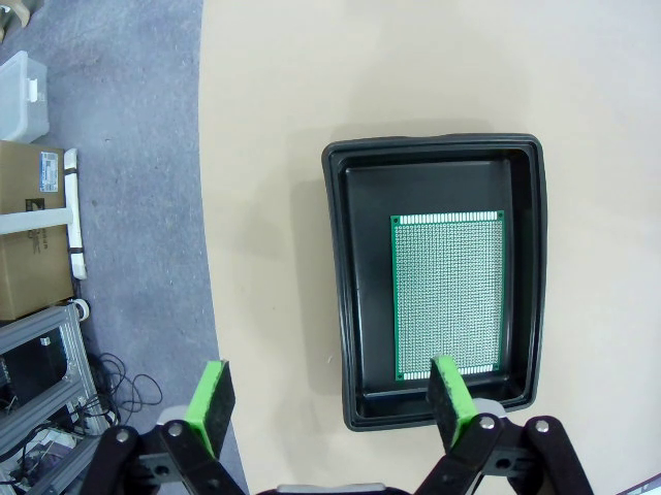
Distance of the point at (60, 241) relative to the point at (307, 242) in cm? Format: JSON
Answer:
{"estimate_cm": 132.3}
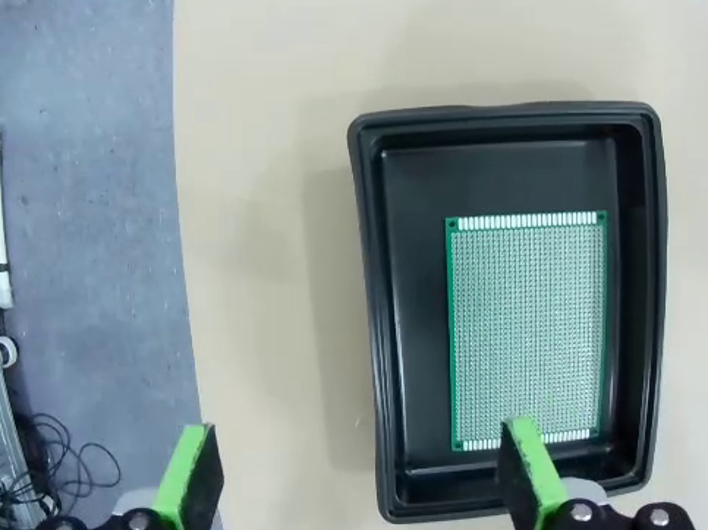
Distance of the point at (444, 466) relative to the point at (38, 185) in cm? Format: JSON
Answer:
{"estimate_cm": 126.8}
